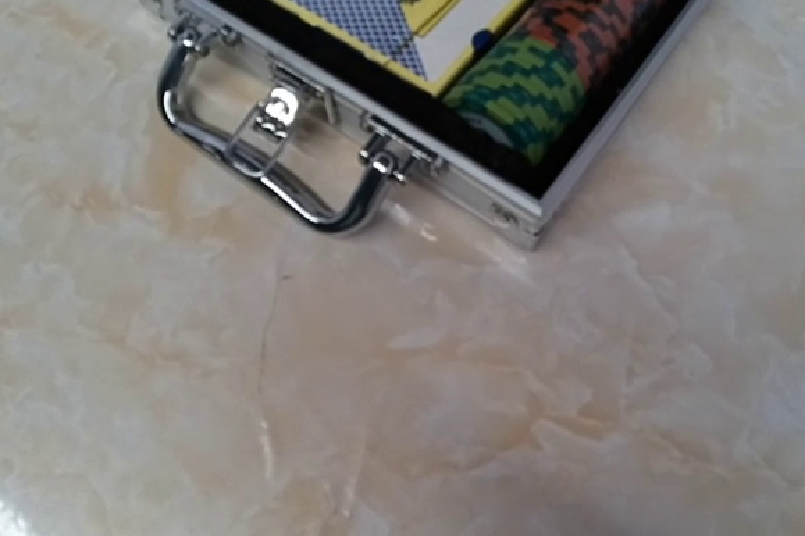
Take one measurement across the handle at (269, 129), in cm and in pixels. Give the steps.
True span ≈ 3.6 cm
Edges: (238, 176), (294, 93)
Span in pixels = √((294 - 238)² + (176 - 93)²) = 100 px
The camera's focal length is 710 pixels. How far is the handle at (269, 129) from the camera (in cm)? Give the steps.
Depth = focal length × true span / span in pixels = 710 × 3.6 / 100 = 25.6 cm
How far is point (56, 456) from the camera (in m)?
0.22
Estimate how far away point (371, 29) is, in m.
0.26
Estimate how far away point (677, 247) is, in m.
0.26
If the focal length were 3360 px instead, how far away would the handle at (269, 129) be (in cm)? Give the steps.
Depth = focal length × true span / span in pixels = 3360 × 3.6 / 100 = 121.0 cm
